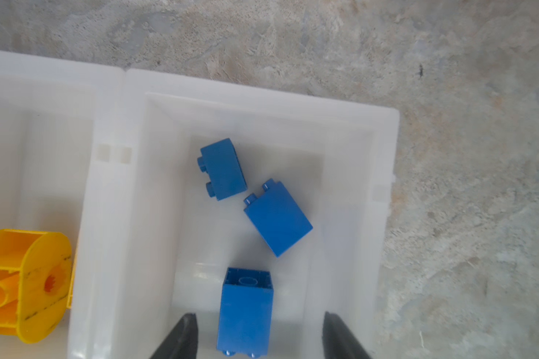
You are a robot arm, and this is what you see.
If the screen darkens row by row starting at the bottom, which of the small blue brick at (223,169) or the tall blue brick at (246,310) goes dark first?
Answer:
the tall blue brick
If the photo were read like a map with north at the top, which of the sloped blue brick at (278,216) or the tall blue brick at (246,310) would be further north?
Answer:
the sloped blue brick
